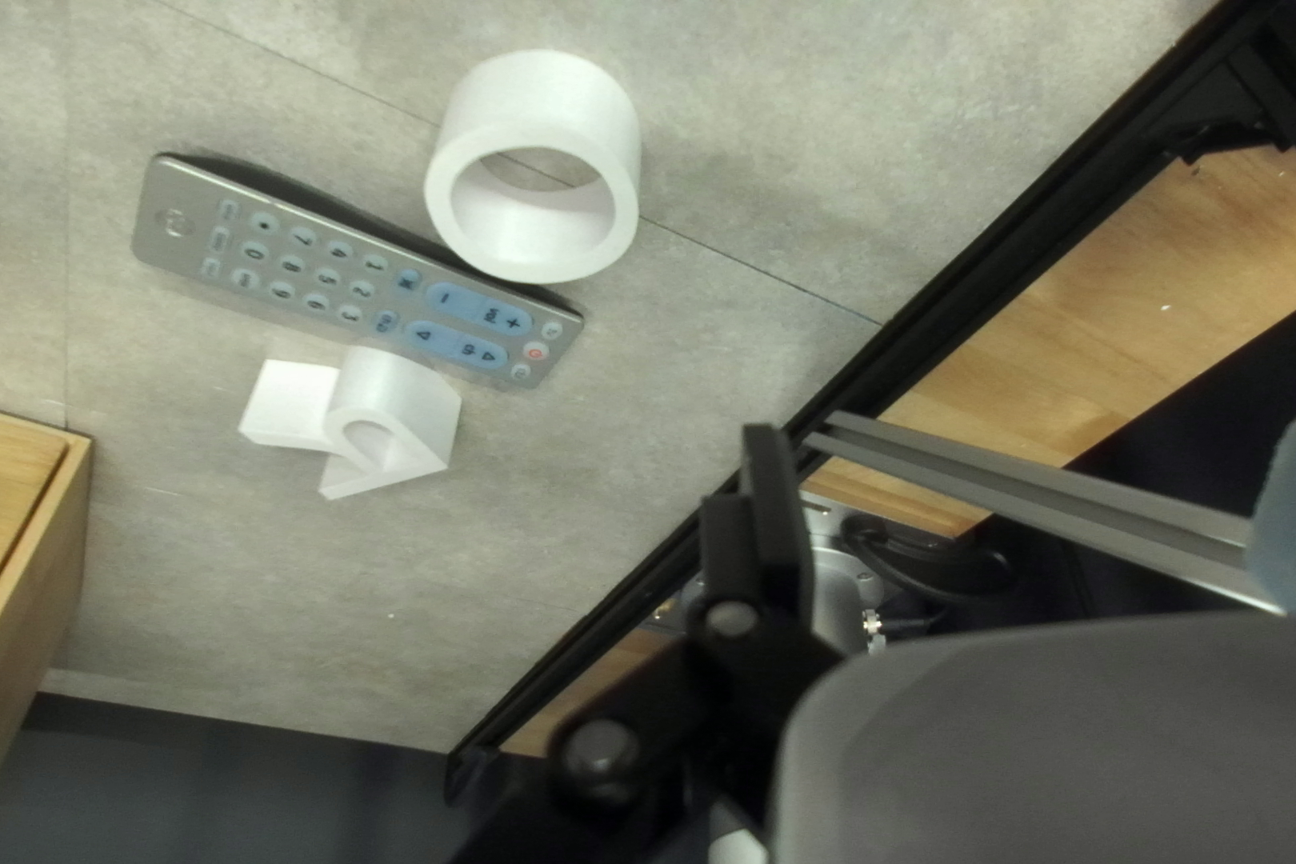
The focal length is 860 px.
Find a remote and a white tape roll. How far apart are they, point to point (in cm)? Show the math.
Remote: pixel (240, 229), depth ≈ 28.9 cm
White tape roll: pixel (534, 100), depth ≈ 25.3 cm
Offset across the image ≈ 11.0 cm
Depth offset = 28.9 - 25.3 = 3.6 cm
Total distance = √(offset across the image² + depth offset²) = √(11.0² + 3.6²) = 11.6 cm
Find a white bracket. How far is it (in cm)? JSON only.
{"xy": [368, 409], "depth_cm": 34.5}
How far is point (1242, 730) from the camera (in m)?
0.075
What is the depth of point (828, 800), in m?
0.073
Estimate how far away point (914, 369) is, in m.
0.365
